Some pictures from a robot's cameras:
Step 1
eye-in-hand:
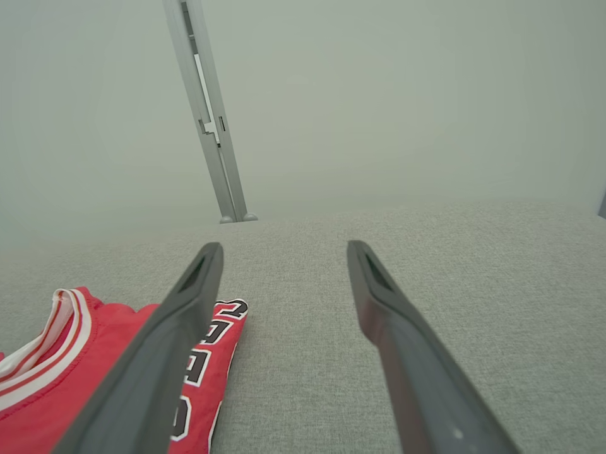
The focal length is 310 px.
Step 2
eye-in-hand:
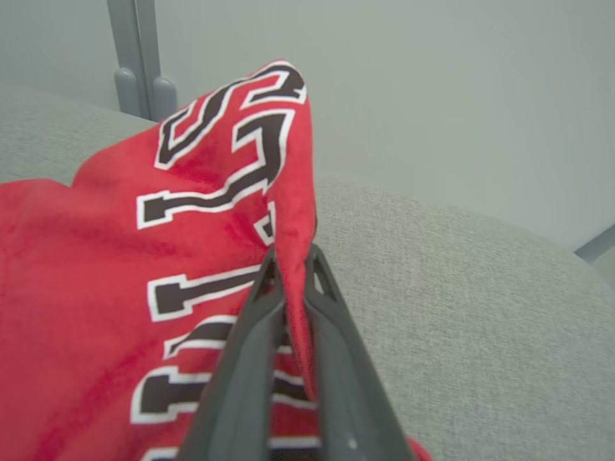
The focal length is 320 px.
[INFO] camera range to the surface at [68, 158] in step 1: 77 cm.
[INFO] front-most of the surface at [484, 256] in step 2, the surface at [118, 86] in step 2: The surface at [484, 256] in step 2.
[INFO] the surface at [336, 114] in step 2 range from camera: 54 cm.
